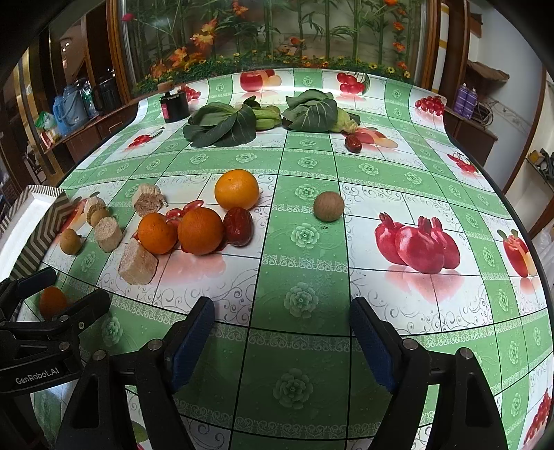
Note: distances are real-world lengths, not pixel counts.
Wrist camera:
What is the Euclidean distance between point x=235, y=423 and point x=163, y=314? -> 8.0 centimetres or so.
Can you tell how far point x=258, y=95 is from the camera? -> It's roughly 37.1 centimetres from the lens.
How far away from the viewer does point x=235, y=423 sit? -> It's about 8.0 centimetres away.
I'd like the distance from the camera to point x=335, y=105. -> About 23.6 centimetres from the camera.
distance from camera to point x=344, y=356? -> I'd estimate 10.3 centimetres.
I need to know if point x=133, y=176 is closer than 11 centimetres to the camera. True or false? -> false
